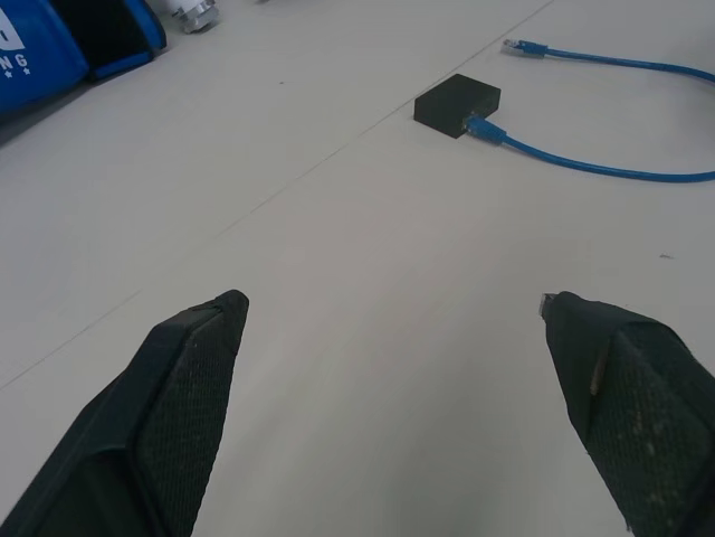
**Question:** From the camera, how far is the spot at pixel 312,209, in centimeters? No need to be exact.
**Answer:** 29

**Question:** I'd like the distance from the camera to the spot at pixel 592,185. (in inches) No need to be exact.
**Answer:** 11

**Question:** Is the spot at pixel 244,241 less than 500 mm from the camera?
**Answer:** Yes

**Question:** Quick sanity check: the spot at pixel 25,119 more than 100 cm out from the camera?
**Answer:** No

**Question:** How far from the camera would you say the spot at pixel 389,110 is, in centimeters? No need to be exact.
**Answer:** 36

